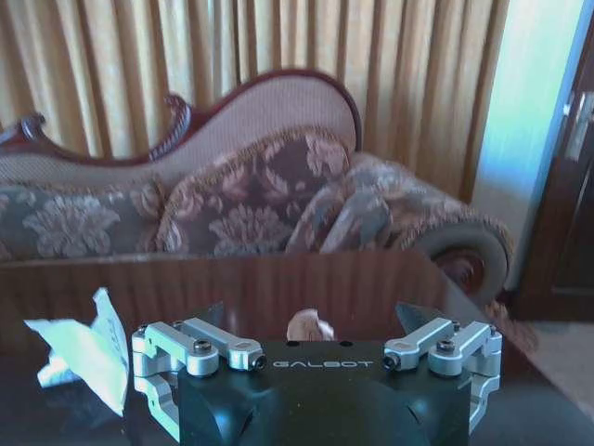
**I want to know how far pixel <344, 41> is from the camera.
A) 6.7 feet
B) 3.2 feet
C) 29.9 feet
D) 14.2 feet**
A) 6.7 feet

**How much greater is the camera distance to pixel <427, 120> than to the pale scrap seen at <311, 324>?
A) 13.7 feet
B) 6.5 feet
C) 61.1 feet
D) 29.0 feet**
B) 6.5 feet

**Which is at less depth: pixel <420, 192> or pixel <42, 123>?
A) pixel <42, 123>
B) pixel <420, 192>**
B) pixel <420, 192>

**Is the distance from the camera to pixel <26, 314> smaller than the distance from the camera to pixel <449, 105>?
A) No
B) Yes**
B) Yes

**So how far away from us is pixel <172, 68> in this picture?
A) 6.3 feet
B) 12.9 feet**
A) 6.3 feet

